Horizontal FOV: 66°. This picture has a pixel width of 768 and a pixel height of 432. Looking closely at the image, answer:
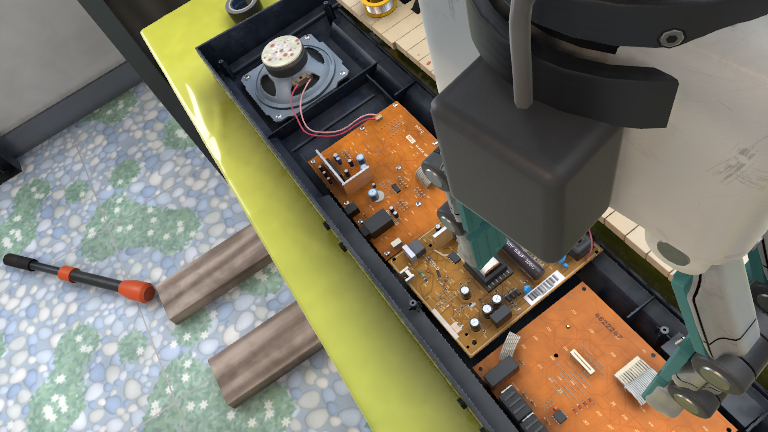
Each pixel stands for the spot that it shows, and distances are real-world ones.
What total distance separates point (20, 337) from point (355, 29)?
135.4cm

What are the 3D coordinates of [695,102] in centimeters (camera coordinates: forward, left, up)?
(9.3, -4.9, 1.8)

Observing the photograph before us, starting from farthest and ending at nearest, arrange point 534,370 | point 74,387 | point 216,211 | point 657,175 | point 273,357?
point 216,211 → point 74,387 → point 273,357 → point 534,370 → point 657,175

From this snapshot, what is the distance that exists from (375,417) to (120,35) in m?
0.832

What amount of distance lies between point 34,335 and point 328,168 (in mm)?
1316

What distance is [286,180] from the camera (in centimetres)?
70.0

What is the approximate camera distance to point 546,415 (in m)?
0.482

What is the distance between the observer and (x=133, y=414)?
138.8 cm

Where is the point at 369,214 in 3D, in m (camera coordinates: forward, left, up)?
(0.621, 0.015, 0.002)

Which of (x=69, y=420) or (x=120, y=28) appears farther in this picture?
(x=69, y=420)

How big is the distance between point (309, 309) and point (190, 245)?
1.090 metres

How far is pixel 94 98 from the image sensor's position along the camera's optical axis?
1951mm

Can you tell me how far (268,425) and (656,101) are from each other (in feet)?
4.356

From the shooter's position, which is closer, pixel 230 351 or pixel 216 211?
pixel 230 351

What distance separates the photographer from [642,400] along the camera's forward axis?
462 millimetres

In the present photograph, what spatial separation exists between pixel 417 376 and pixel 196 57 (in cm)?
57.1

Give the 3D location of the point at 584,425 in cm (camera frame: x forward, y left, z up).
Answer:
(47.2, -15.9, -16.6)

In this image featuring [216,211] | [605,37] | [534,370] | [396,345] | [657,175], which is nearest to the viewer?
[605,37]

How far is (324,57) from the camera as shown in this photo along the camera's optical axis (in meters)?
0.757

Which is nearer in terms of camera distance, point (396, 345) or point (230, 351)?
point (396, 345)

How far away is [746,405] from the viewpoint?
0.452m

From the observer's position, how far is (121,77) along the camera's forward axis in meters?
1.951

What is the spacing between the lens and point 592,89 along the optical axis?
9.9 centimetres
